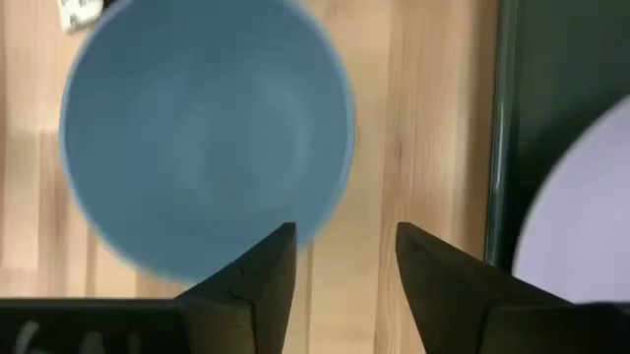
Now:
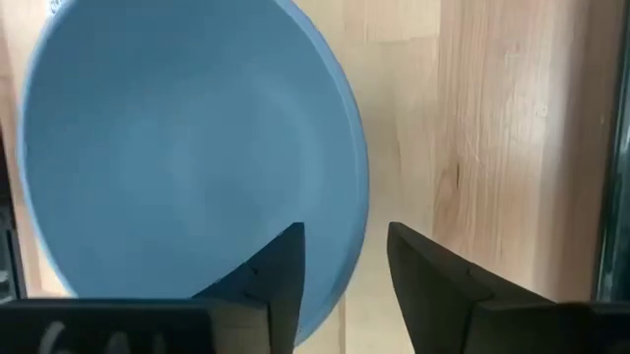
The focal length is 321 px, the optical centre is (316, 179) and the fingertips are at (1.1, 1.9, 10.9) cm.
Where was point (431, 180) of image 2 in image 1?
[381, 156]
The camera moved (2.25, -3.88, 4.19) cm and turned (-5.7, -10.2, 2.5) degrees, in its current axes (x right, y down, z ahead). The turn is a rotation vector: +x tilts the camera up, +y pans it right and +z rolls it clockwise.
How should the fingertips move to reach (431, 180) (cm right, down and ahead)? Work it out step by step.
Same point in image 1: (381, 156)
Lens distortion: small
With the camera's turn undone = (381, 156) rotated by (5.7, 10.2, -2.5) degrees = (443, 117)
Disparity in y = 117 - 180 = -63 px
Pixels from centre = 117 - 179 = -62 px
Depth = (focal length · move down - pixels from centre · move ahead) / disparity = (321 · (-3.88) - (-62) · 4.19) / (-63) = (-1245.48 - (-259.78)) / (-63) = -985.7 / (-63) = 15.6 cm
Right of the camera = (x - centre x) · depth / focal length = (431 - 316) · 15.6 / 321 = 5.6 cm
Down from the camera = (y - centre y) · depth / focal length = (180 - 179) · 15.6 / 321 = 0.0 cm
Offset = (right, down, depth) - fingertips = (5.6, 0.0, 15.6) - (1.1, 1.9, 10.9) = (4.5, -1.9, 4.7) cm
Between the fingers? no
